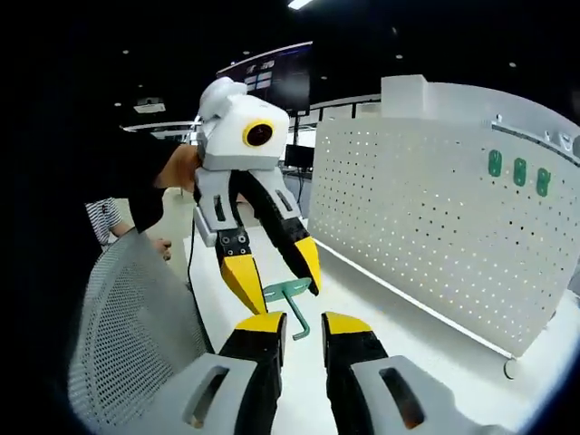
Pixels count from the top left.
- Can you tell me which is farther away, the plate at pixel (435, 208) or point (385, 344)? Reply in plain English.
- Comparing the plate at pixel (435, 208) with point (385, 344), the object at greater depth is the plate at pixel (435, 208).
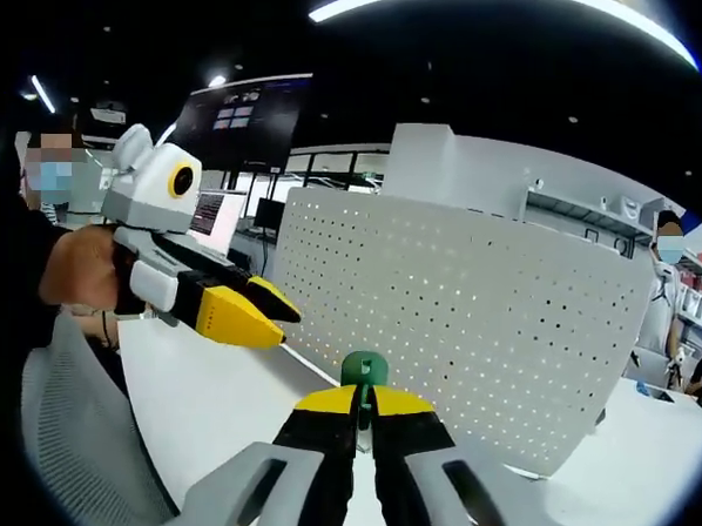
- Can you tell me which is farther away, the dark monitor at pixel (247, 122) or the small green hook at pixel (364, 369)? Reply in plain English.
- Comparing the dark monitor at pixel (247, 122) with the small green hook at pixel (364, 369), the object at greater depth is the dark monitor.
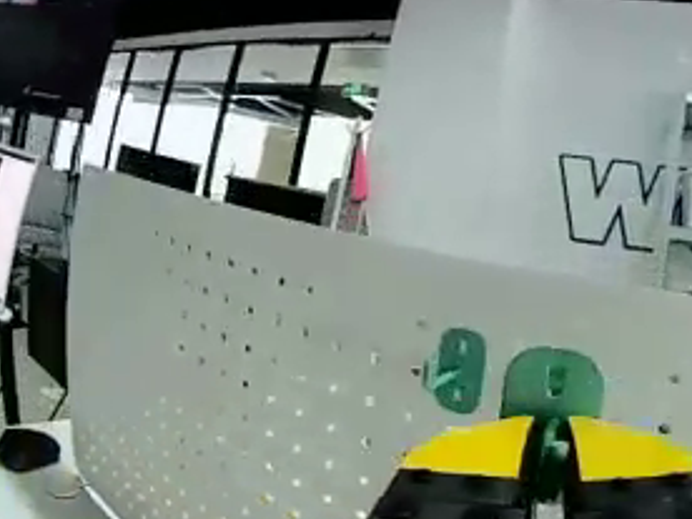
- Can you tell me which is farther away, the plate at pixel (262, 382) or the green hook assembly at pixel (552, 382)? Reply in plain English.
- Comparing the plate at pixel (262, 382) with the green hook assembly at pixel (552, 382), the object at greater depth is the plate.
